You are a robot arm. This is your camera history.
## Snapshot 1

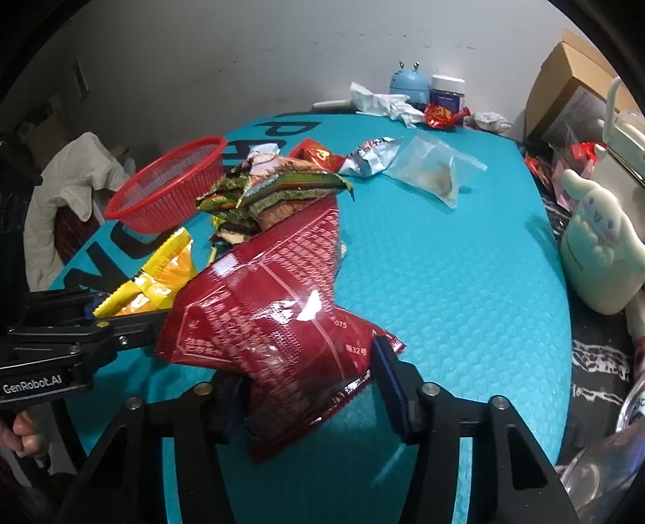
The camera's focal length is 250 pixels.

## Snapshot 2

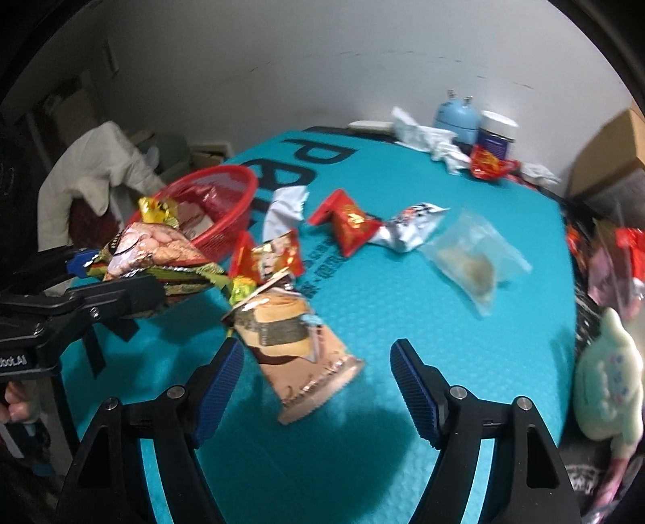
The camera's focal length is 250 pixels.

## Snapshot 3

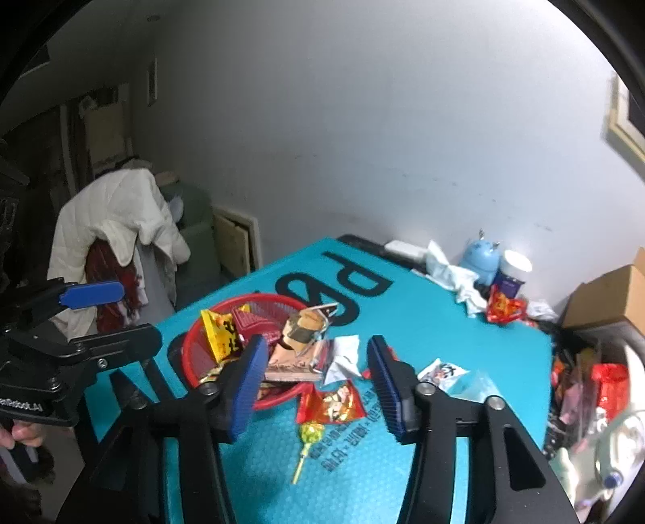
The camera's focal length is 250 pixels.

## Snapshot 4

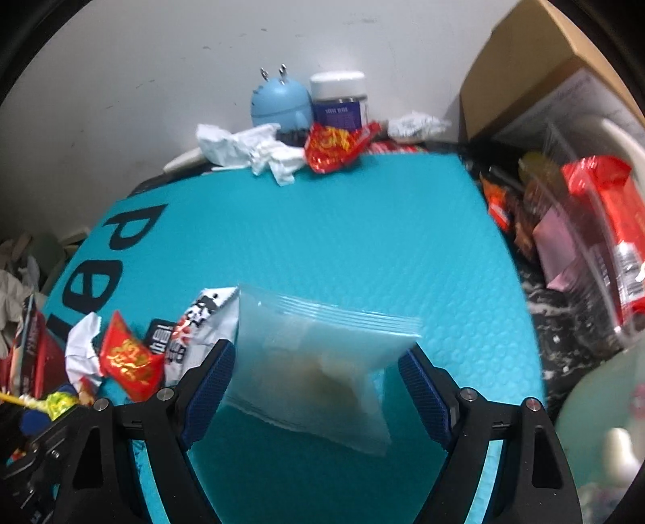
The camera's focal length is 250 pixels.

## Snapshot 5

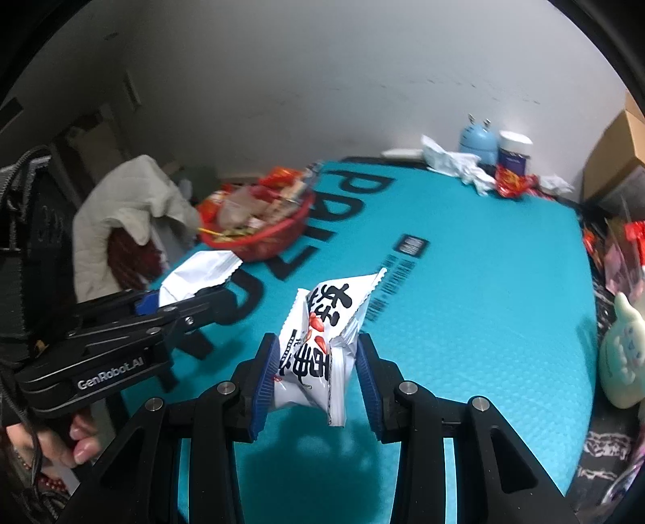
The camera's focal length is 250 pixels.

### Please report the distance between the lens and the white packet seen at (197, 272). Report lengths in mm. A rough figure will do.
144 mm

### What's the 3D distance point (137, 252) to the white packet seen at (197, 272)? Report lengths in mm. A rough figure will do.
739 mm

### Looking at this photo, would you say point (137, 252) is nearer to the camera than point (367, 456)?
No

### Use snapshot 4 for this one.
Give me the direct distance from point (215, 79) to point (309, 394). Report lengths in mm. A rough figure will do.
417 mm

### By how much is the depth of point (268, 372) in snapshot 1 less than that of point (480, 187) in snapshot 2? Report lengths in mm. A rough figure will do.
212 mm

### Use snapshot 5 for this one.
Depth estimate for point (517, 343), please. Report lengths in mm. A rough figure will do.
167 mm

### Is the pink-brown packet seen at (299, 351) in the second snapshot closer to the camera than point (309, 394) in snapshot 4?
No

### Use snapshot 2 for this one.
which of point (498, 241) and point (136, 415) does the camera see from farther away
Point (498, 241)

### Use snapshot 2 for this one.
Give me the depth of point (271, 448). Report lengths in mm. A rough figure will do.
133 mm

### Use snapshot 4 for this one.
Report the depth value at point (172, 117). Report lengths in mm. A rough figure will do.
314 mm

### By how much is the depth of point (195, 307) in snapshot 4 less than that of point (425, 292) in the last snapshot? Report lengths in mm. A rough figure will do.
111 mm

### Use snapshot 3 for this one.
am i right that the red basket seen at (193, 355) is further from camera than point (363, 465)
Yes

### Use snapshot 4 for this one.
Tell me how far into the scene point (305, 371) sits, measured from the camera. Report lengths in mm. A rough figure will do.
118 mm

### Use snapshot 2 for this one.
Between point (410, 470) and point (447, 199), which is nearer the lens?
Point (410, 470)

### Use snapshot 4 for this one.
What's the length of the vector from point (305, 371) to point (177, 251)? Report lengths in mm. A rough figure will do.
180 mm

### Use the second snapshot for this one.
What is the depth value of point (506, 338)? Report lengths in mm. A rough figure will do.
152 mm

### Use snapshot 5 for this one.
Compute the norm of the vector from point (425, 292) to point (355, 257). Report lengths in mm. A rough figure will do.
101 mm

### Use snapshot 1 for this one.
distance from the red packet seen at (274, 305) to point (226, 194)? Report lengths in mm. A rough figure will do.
119 mm

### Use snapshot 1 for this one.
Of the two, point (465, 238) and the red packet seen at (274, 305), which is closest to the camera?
The red packet seen at (274, 305)

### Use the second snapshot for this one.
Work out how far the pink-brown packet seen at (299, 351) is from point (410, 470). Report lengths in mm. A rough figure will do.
109 mm

